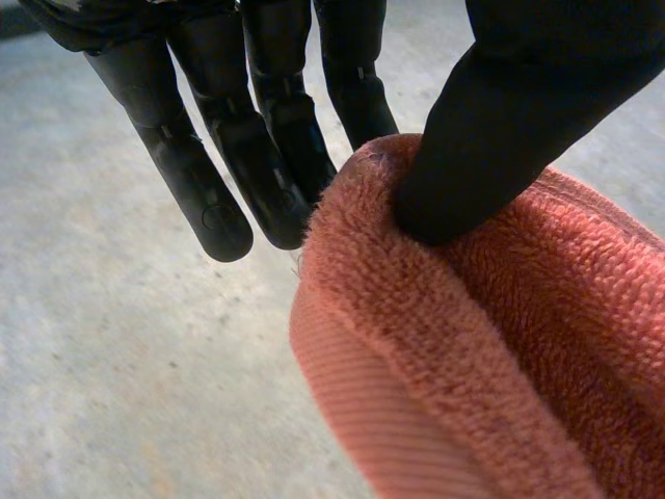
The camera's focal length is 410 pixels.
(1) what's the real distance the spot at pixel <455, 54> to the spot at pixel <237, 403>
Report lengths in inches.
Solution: 42.1 in
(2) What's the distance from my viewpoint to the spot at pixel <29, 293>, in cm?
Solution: 69.6 cm
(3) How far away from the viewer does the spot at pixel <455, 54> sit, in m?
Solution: 1.145 m
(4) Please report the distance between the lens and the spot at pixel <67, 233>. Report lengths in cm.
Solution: 76.4 cm
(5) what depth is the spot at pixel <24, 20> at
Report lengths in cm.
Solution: 104.6 cm
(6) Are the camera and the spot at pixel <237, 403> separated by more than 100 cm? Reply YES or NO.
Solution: NO
